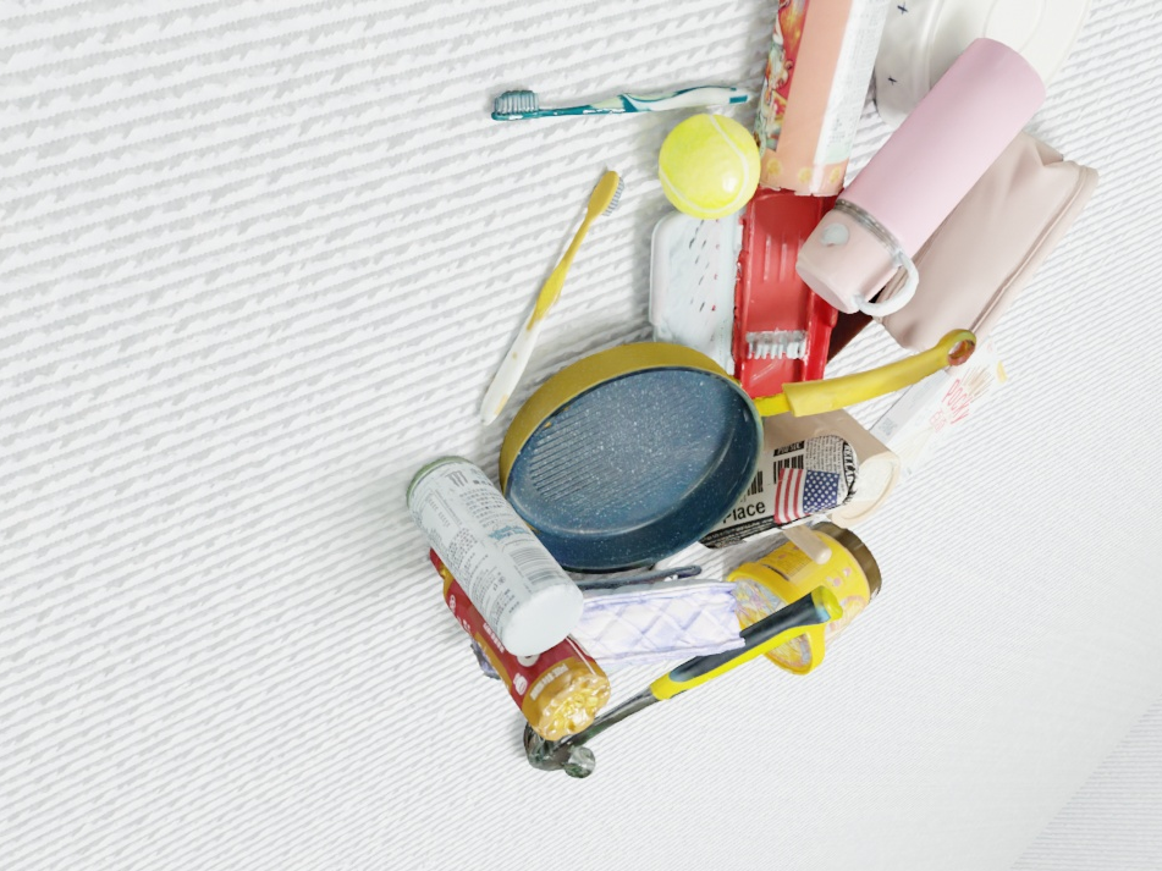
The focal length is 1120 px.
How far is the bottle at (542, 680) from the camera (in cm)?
76.8
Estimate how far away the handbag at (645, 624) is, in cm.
88.8
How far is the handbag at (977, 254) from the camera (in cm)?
94.5
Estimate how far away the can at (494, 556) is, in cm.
73.6
